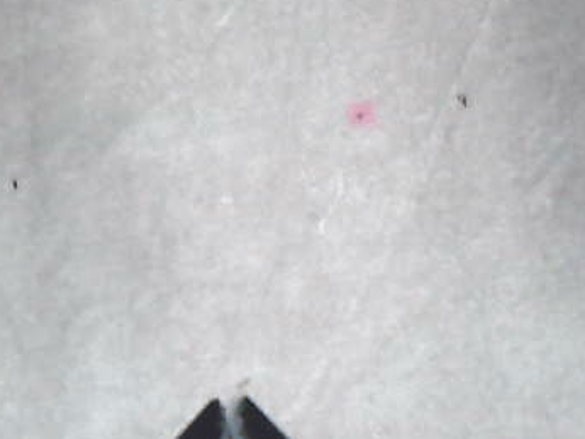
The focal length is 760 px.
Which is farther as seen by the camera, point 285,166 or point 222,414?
point 285,166

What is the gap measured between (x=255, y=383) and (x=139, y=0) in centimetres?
17.1

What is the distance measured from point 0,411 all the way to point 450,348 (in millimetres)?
197

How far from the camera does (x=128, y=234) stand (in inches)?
12.62

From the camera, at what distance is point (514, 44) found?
0.928 feet

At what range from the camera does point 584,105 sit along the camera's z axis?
10.75 inches

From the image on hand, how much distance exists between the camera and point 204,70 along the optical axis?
1.047 feet

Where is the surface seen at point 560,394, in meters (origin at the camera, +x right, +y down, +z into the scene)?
(0.090, 0.059, 0.263)

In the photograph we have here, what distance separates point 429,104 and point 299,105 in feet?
0.164

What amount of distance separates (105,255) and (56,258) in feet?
0.082

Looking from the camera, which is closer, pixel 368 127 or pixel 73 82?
pixel 368 127

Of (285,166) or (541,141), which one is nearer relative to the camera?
(541,141)

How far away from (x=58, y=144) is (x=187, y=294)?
9.2 cm

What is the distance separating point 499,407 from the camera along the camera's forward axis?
10.55 inches

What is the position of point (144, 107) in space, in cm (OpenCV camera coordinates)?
(-6.3, -4.8, 32.6)

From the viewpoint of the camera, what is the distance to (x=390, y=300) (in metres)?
0.284

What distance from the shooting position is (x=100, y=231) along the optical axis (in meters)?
0.325

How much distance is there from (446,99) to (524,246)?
60 millimetres

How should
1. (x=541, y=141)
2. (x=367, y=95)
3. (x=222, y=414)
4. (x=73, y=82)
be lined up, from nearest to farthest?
(x=222, y=414) → (x=541, y=141) → (x=367, y=95) → (x=73, y=82)

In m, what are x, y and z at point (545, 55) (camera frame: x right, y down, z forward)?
(0.087, -0.057, 0.279)

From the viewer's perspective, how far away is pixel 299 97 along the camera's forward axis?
30.5 cm

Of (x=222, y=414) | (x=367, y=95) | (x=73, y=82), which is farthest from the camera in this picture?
(x=73, y=82)

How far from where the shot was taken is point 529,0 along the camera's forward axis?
28.4cm
